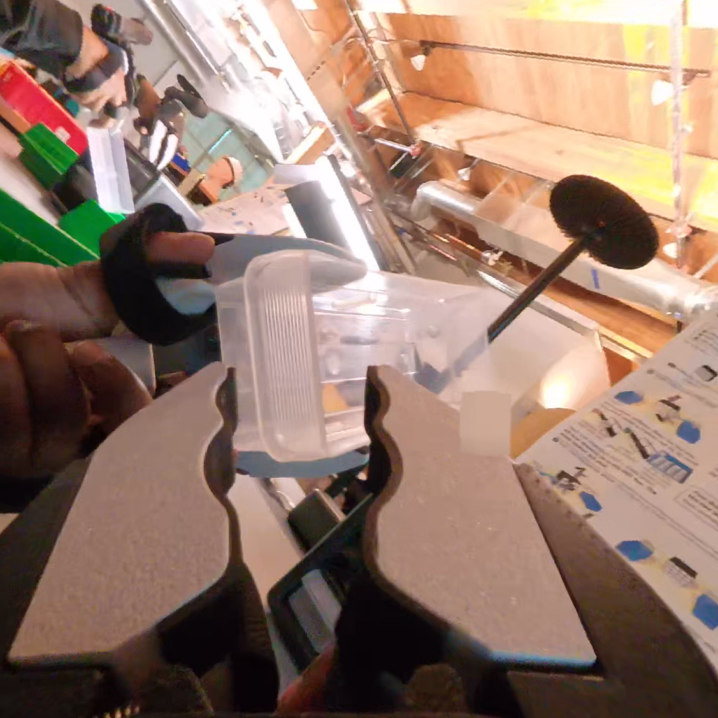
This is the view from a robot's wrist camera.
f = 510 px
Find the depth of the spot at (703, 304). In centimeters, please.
Depth: 329.4 cm.
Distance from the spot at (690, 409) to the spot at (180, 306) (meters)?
My estimate is 0.630 m.
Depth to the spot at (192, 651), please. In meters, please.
Close to 0.063 m.
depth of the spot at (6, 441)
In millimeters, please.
The camera is 151 mm from the spot at (6, 441).
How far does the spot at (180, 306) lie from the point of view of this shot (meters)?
It's roughly 0.198 m from the lens.
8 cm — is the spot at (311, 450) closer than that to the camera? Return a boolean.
False
